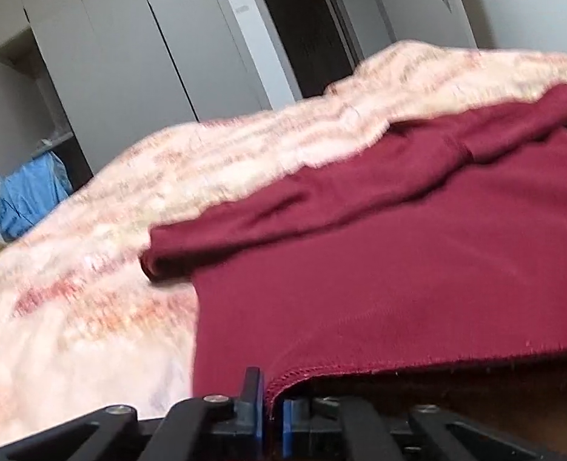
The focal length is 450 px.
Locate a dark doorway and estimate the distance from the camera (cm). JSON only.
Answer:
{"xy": [302, 13], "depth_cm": 421.2}

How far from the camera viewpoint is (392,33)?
306.1cm

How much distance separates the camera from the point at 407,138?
0.528 metres

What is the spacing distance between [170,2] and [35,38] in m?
1.014

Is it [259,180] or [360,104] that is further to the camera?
[360,104]

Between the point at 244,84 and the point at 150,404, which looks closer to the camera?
the point at 150,404

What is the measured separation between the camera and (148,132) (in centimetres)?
292.1

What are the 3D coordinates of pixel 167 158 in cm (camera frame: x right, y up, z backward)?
(-40.4, 25.7, -153.0)

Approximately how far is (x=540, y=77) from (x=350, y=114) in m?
0.444

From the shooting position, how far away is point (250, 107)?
2.943 meters

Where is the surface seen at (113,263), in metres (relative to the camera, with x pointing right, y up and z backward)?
(-0.217, -0.040, -0.549)

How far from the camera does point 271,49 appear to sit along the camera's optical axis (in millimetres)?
2846

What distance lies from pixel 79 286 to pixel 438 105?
63.2cm

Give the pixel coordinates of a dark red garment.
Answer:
(478, 268)

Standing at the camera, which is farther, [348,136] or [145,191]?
[145,191]

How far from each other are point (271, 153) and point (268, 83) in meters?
2.206

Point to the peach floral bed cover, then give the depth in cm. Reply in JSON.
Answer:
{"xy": [36, 347], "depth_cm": 38.1}

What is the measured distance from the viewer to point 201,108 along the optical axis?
2907mm

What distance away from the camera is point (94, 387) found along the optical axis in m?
0.282

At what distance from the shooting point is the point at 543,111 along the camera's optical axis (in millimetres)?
410
